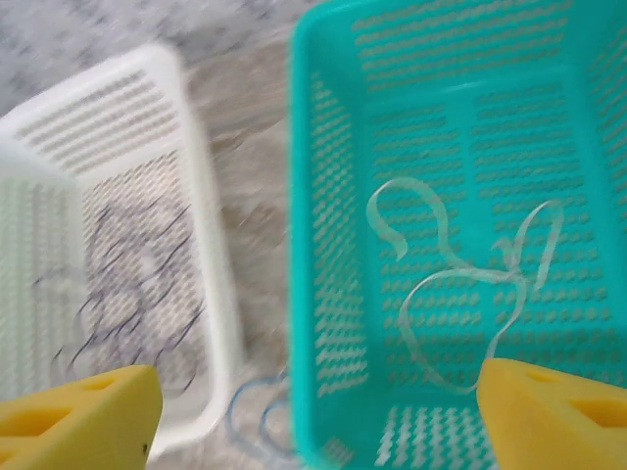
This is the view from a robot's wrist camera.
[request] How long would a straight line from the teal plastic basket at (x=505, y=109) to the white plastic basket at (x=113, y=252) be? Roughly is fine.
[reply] 436 mm
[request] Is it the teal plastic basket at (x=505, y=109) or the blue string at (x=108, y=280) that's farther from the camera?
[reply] the blue string
